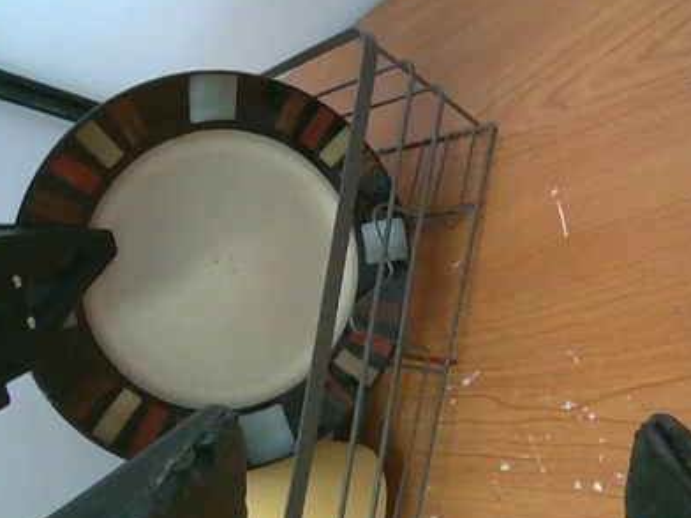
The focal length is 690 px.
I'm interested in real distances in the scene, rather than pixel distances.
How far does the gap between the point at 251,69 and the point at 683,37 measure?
55.9cm

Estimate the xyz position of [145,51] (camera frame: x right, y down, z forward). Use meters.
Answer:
(-0.227, -0.237, 0.800)

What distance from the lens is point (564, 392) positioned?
0.366m

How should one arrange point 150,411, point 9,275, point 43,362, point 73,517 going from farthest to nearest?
point 150,411 > point 43,362 > point 9,275 > point 73,517

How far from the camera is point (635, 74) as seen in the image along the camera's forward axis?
367 millimetres

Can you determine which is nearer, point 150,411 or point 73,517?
point 73,517

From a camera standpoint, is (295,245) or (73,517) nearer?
(73,517)

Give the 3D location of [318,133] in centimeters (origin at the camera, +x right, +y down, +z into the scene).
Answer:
(-1.6, -7.5, 41.1)

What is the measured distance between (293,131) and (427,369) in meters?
0.178

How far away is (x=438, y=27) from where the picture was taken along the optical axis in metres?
0.550

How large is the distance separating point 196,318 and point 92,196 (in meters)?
0.086

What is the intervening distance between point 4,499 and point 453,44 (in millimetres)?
708

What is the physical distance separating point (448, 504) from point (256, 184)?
0.733 feet

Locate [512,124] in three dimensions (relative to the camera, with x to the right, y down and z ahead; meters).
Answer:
(0.111, -0.090, 0.447)

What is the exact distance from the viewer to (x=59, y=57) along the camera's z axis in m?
0.833

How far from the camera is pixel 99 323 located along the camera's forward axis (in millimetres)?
392

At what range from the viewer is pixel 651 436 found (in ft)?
0.276

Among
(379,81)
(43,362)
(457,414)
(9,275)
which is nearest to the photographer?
(9,275)

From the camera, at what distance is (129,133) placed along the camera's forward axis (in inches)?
14.86

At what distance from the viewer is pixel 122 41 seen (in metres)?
0.785

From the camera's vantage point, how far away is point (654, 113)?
35.1cm

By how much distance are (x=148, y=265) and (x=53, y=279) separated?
0.054 metres

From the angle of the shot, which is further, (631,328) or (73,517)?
(631,328)
